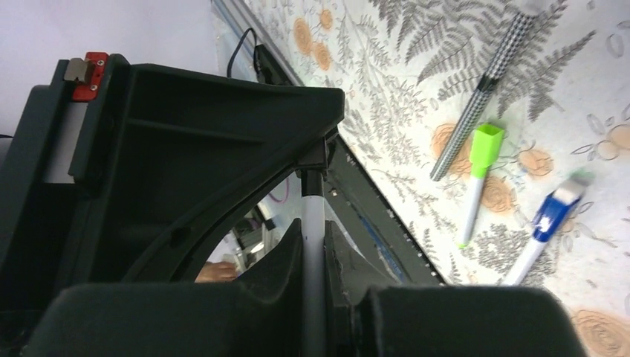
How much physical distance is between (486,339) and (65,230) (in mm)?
117

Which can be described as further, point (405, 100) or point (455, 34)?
point (405, 100)

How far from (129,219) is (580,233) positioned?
0.733 feet

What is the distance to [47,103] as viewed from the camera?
0.329ft

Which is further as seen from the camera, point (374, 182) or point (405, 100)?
point (374, 182)

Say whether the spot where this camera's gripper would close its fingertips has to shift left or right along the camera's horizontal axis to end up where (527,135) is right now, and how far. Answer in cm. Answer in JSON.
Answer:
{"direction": "right", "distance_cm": 12.1}

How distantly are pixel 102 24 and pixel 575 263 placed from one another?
67.0 centimetres

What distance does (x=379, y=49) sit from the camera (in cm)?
25.9

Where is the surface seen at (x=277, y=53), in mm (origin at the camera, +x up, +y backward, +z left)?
(170, -425, 54)

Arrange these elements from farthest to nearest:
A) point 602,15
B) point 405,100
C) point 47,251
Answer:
point 405,100 → point 602,15 → point 47,251

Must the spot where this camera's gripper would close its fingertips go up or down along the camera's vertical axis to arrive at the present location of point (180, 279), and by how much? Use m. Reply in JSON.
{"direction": "down", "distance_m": 0.019}

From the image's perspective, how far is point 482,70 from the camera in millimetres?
191

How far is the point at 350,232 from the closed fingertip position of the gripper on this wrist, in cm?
29.6

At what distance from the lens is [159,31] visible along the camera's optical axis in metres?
0.575

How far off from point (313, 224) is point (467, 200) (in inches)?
6.10

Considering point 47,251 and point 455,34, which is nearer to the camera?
point 47,251

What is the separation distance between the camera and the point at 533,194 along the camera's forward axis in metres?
0.194

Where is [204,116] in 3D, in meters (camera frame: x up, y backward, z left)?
(0.025, -0.124, 0.044)

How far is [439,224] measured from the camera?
0.281 meters

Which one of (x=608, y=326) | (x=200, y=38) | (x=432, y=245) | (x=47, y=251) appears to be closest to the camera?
(x=47, y=251)

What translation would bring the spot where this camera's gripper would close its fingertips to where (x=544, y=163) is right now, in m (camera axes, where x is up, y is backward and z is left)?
(0.029, -0.032, -0.130)

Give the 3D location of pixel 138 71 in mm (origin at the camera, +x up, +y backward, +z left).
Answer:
(40, -116, 65)

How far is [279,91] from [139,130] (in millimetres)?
53

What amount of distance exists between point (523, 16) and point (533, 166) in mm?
83

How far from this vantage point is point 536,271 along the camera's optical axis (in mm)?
214

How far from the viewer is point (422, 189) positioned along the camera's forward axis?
282mm

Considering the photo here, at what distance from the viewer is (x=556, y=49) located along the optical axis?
0.154 metres
